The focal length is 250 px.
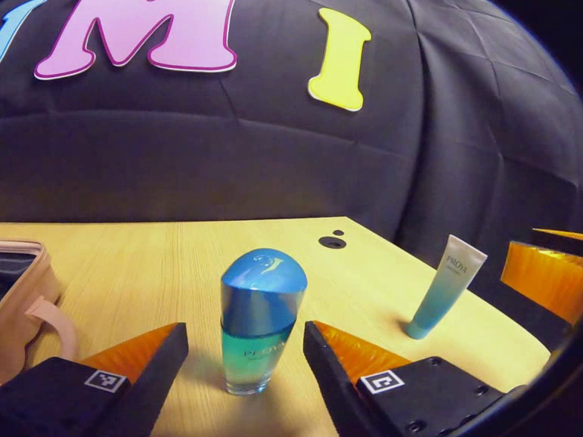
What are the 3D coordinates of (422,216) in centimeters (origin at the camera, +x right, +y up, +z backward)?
(39.3, 0.5, -64.8)

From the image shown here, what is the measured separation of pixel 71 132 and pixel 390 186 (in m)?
0.73

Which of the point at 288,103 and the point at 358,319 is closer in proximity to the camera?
the point at 358,319

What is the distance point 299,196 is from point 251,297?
0.44 meters

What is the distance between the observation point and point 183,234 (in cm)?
40.3

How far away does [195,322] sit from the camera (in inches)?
8.83

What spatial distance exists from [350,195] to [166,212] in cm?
41.7

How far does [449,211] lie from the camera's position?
0.57 meters

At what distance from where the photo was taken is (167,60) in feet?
0.88

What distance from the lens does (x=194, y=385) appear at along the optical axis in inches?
5.80

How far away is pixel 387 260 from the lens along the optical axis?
43.8cm

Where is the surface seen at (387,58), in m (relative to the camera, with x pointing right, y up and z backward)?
(0.261, 0.433, -0.436)

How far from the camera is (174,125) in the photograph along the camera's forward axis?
13.29 inches

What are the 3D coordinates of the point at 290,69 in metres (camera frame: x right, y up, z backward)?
(0.013, 0.312, -0.370)

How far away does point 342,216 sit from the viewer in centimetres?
60.2

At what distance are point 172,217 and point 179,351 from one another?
14.41 inches

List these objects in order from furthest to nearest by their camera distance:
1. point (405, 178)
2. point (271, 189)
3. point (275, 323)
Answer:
point (405, 178) > point (271, 189) > point (275, 323)

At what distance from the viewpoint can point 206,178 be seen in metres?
0.41

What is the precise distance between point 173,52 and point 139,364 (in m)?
0.44

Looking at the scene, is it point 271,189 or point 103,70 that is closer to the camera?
point 103,70

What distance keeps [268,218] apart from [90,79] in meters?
0.47

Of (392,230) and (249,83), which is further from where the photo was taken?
(392,230)

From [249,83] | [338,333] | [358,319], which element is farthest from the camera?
[249,83]
